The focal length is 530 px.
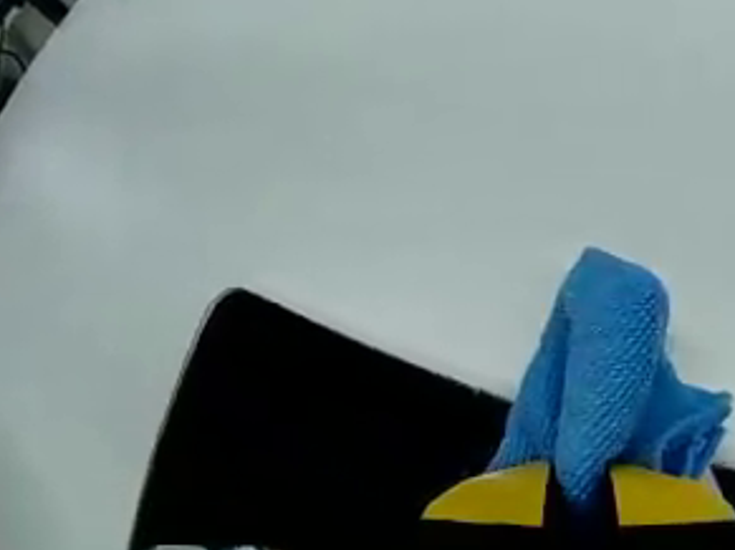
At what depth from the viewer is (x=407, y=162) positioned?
194 mm

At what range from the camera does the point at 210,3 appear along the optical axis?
1.134 feet

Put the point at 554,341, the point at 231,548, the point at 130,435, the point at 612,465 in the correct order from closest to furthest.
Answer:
the point at 612,465, the point at 554,341, the point at 231,548, the point at 130,435

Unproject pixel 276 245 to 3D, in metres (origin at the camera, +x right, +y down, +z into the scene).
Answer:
(-0.036, -0.011, 0.208)

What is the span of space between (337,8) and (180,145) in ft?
0.364

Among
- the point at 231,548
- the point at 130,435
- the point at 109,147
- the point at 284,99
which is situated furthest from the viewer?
the point at 109,147

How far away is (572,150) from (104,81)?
37.8cm

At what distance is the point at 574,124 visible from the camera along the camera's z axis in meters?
0.168

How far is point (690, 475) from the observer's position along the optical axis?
100 mm

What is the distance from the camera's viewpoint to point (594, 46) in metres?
0.178

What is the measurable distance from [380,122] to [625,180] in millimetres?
102

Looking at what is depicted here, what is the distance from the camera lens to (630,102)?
0.161m

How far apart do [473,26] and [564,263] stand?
4.85 inches

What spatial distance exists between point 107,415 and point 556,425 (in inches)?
8.05

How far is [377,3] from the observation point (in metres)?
0.249

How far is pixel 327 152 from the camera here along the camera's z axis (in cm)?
21.6

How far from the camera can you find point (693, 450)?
10.0cm

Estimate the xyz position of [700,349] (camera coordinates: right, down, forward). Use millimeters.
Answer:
(88, 22, 121)

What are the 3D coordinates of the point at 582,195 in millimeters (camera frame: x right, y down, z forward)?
(67, -25, 156)

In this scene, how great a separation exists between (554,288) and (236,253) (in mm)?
130

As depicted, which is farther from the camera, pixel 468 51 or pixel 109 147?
pixel 109 147

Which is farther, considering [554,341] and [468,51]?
[468,51]

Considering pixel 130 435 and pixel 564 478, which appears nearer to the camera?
pixel 564 478
